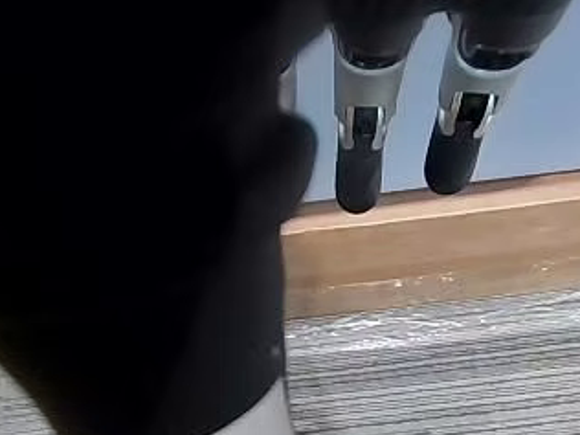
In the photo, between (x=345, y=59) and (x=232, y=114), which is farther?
(x=345, y=59)

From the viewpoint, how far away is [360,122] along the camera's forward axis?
176 millimetres

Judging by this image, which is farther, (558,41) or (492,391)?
(492,391)

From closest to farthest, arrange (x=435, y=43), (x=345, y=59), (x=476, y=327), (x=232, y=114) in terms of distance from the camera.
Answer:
(x=232, y=114) < (x=345, y=59) < (x=435, y=43) < (x=476, y=327)

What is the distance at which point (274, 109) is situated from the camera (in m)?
0.068

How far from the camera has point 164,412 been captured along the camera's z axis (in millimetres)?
79

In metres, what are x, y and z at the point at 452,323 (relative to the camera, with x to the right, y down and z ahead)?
(0.172, 0.112, 0.569)

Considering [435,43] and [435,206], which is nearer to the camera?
[435,43]

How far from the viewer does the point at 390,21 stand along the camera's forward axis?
0.091 m

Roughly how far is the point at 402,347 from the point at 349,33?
50.1 cm

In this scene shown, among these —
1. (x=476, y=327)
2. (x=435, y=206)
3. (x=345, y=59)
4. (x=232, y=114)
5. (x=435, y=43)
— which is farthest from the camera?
(x=476, y=327)

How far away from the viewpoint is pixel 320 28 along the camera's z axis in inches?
2.60

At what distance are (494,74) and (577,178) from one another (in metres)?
0.322

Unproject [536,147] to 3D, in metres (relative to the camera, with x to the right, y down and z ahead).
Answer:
(0.168, -0.047, 0.380)

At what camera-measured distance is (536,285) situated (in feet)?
1.829

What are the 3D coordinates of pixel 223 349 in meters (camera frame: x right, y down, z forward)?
(-0.009, 0.018, 0.075)

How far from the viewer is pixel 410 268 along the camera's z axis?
49.2cm

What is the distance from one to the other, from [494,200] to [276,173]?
1.261 ft

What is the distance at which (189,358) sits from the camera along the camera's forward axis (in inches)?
2.91

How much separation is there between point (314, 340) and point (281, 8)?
539mm

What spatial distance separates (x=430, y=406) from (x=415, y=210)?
223 millimetres

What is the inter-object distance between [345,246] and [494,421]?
0.241m

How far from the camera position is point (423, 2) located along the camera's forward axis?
8.5 cm
